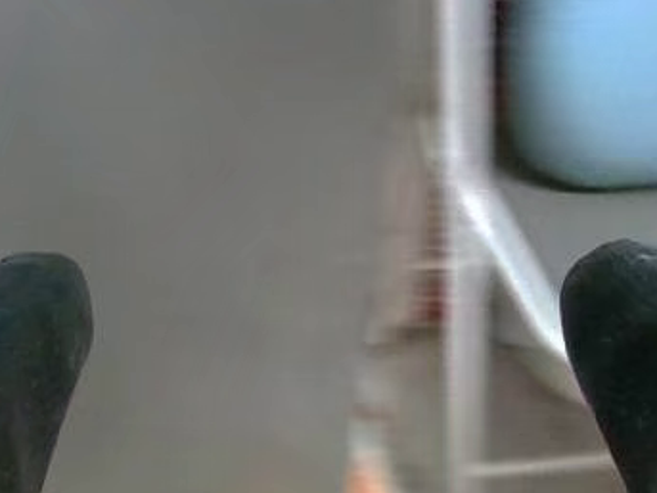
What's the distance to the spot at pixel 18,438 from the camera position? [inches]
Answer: about 2.9 inches
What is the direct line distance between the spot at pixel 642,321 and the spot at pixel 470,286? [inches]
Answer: about 26.3 inches
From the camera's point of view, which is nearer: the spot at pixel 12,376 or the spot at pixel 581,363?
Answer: the spot at pixel 12,376
